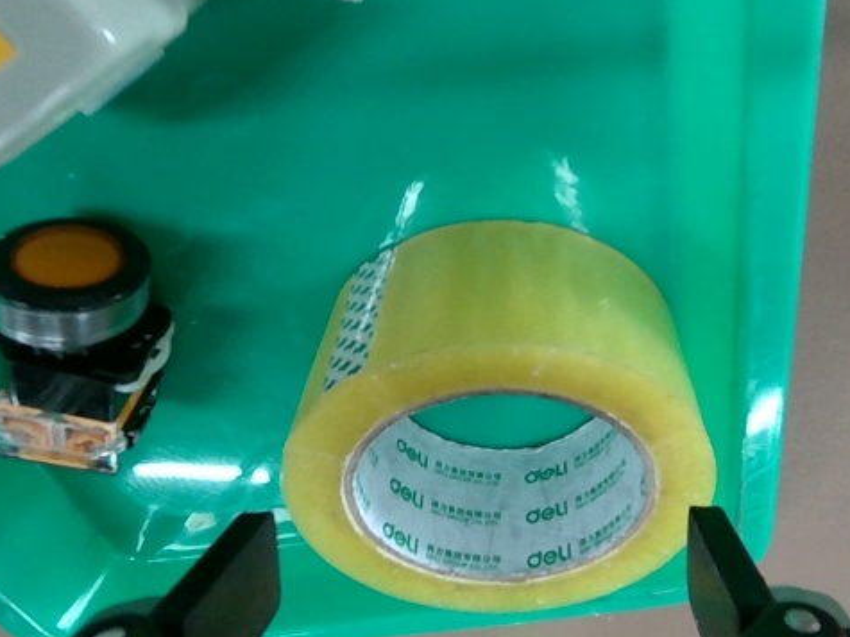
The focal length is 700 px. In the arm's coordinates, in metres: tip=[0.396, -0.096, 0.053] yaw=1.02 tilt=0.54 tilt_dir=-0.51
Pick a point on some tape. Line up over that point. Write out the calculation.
Tape: pixel (491, 416)
Where the gripper would land: (489, 360)
Error right in the image ≈ 0.000 m
Error up in the image ≈ -0.025 m
Image right, in the arm's axes = (cos(yaw), sin(yaw)) = (cos(1.02), sin(1.02)) = (0.523, 0.852)
Image up, in the arm's axes = (-sin(yaw), cos(yaw)) = (-0.852, 0.523)
Move = error right * image right + error up * image up = 0.000 * (0.523, 0.852) + (-0.025) * (-0.852, 0.523) = (0.021, -0.013) m
New position = tip + move = (0.396, -0.096) + (0.021, -0.013) = (0.417, -0.109) m
Length of the move = sqrt(0.021^2 + (-0.013)^2) = 0.025 m
Lined up before moving (within 0.02 m)? 0.025 >= 0.02, so no
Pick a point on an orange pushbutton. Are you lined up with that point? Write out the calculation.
Orange pushbutton: pixel (65, 333)
Where the gripper would land: (489, 360)
Error right in the image ≈ -0.094 m
Error up in the image ≈ 0.042 m
Image right, in the arm's axes = (cos(yaw), sin(yaw)) = (cos(1.02), sin(1.02)) = (0.523, 0.852)
Image up, in the arm's axes = (-sin(yaw), cos(yaw)) = (-0.852, 0.523)
Move = error right * image right + error up * image up = -0.094 * (0.523, 0.852) + 0.042 * (-0.852, 0.523) = (-0.085, -0.058) m
New position = tip + move = (0.396, -0.096) + (-0.085, -0.058) = (0.311, -0.154) m
Length of the move = sqrt((-0.085)^2 + (-0.058)^2) = 0.103 m
Lined up (within 0.02 m)? 0.103 >= 0.02, so no
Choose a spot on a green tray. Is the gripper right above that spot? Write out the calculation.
Green tray: pixel (668, 92)
Where the gripper would land: (489, 360)
Error right in the image ≈ 0.046 m
Error up in the image ≈ 0.083 m
Image right, in the arm's axes = (cos(yaw), sin(yaw)) = (cos(1.02), sin(1.02)) = (0.523, 0.852)
Image up, in the arm's axes = (-sin(yaw), cos(yaw)) = (-0.852, 0.523)
Move = error right * image right + error up * image up = 0.046 * (0.523, 0.852) + 0.083 * (-0.852, 0.523) = (-0.047, 0.083) m
New position = tip + move = (0.396, -0.096) + (-0.047, 0.083) = (0.349, -0.013) m
Length of the move = sqrt((-0.047)^2 + 0.083^2) = 0.095 m
Lined up (within 0.02 m)? 0.095 >= 0.02, so no
